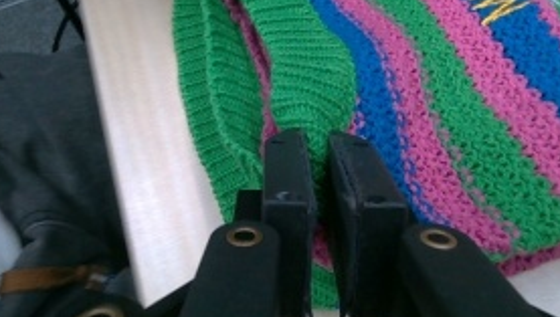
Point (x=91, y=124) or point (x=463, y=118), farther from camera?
point (x=91, y=124)
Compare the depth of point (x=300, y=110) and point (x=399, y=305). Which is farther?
point (x=300, y=110)
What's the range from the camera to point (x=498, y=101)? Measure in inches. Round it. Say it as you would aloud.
four inches
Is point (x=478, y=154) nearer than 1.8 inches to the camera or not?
no
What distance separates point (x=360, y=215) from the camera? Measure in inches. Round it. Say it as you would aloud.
three inches
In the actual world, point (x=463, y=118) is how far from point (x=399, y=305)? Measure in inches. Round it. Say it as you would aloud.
two inches
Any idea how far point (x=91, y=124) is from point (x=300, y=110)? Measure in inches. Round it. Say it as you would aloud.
eight inches
